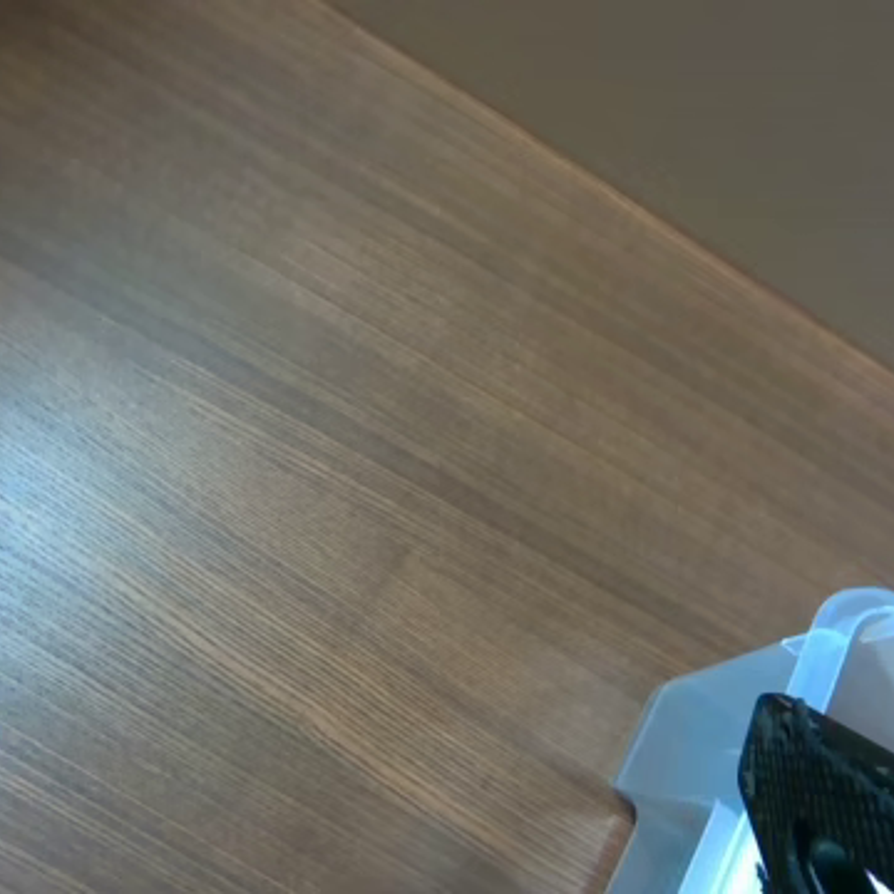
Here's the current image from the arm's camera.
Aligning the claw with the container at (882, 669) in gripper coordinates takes 200 mm to the right and 139 mm down.
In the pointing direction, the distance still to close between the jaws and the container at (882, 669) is 168 mm.
